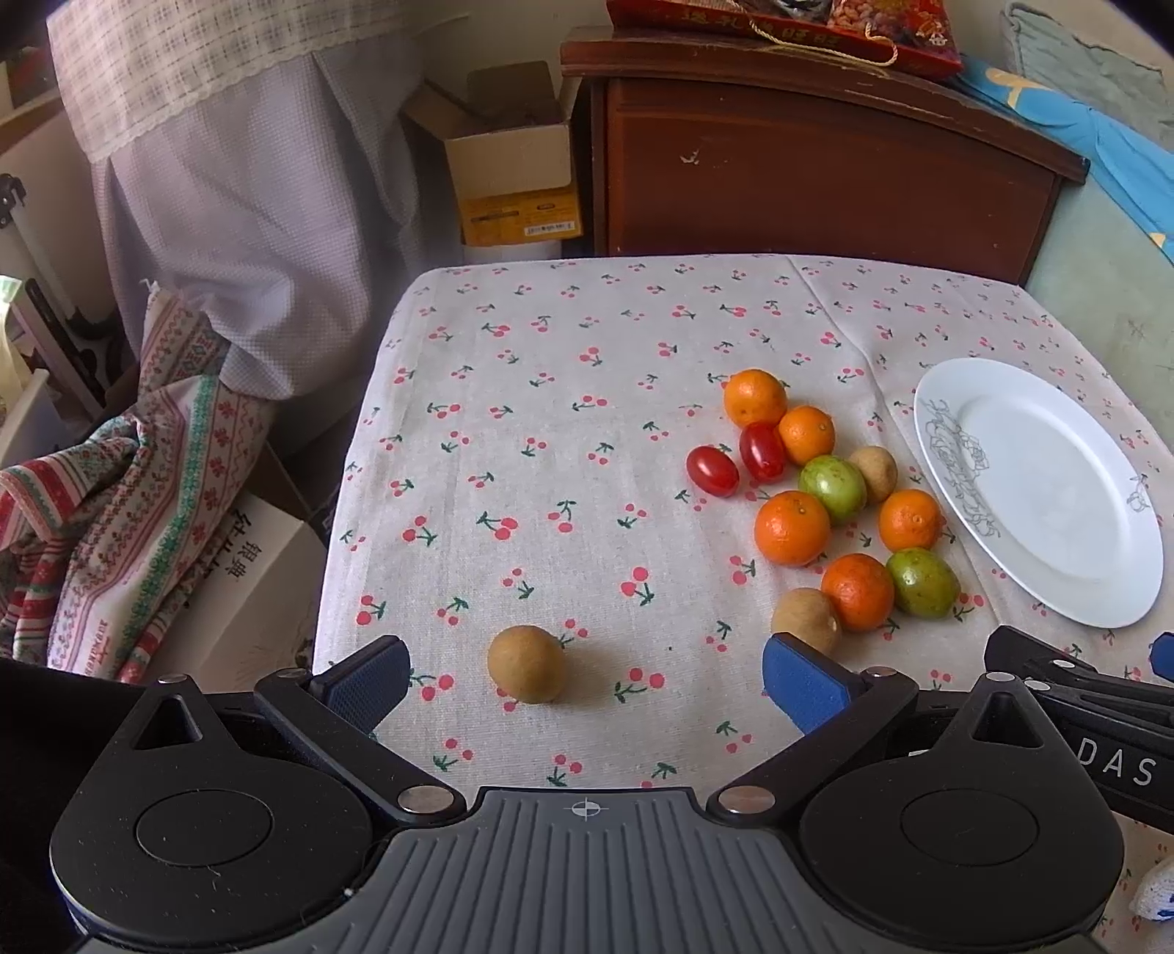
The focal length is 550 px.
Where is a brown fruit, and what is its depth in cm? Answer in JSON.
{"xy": [527, 664], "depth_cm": 17.9}
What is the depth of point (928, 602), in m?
0.192
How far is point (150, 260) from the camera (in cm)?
35.7
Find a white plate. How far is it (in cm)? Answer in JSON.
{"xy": [1049, 494], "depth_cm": 23.8}
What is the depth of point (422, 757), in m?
0.177
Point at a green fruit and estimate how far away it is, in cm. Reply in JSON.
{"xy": [927, 584], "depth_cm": 19.2}
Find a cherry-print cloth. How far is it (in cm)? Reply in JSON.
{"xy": [540, 402], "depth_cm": 28.8}
